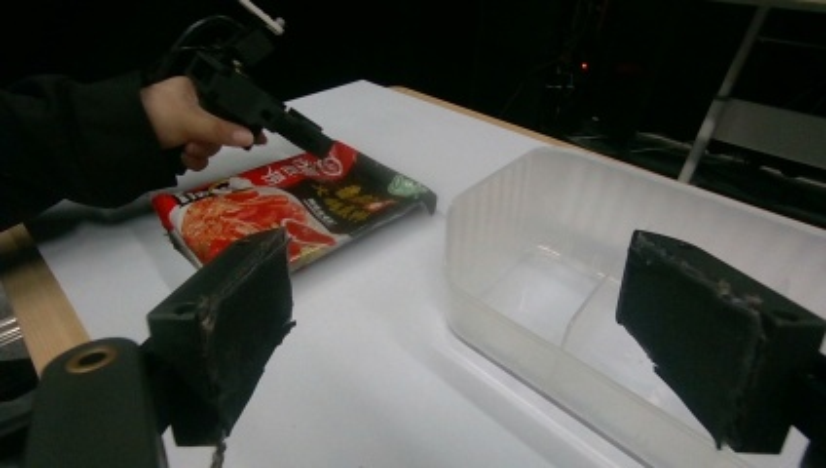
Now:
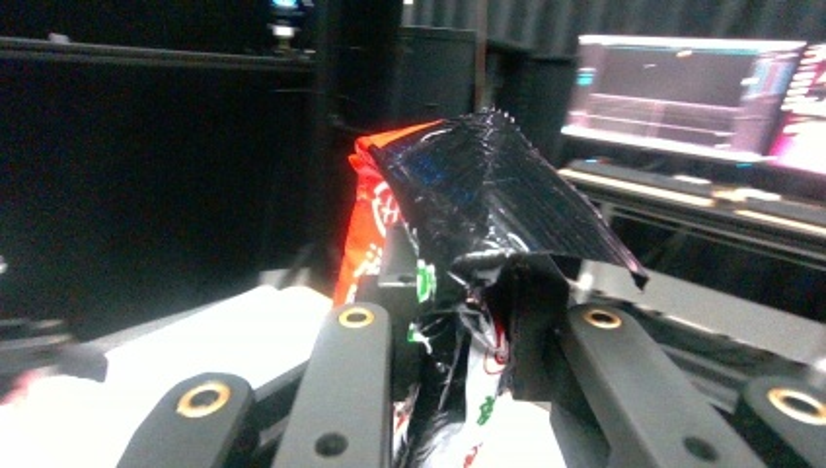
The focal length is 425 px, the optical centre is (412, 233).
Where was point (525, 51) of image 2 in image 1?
out of view
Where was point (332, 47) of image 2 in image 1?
out of view
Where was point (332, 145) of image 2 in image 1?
out of view
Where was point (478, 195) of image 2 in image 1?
moved
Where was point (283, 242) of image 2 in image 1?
hidden
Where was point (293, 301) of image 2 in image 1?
[393, 92]
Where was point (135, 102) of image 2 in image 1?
out of view
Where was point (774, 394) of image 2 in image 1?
on the gripper
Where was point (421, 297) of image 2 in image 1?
moved
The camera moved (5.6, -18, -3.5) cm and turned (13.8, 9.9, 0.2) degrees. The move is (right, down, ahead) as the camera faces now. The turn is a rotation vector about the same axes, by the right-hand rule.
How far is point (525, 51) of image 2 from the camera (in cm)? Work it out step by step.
In image 1: out of view, so can't triangulate
Estimated depth ≈ 168.4 cm
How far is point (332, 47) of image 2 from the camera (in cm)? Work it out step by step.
In image 1: out of view, so can't triangulate
Estimated depth ≈ 140.2 cm
